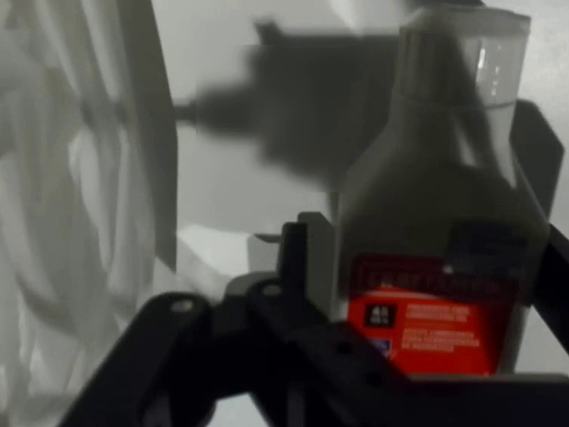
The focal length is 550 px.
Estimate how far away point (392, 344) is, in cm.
15.0
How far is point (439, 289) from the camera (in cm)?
14.4
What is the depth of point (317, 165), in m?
0.18
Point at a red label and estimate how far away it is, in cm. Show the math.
Location: (430, 313)
Edges: (348, 310), (507, 322)
Size in the image = sqrt((507 - 348)**2 + (322 - 310)**2) = 159 px
Actual size ~ 4.2 cm
Depth = focal length * actual size / size in the image = 550 * 4.2 / 159 = 14.5 cm
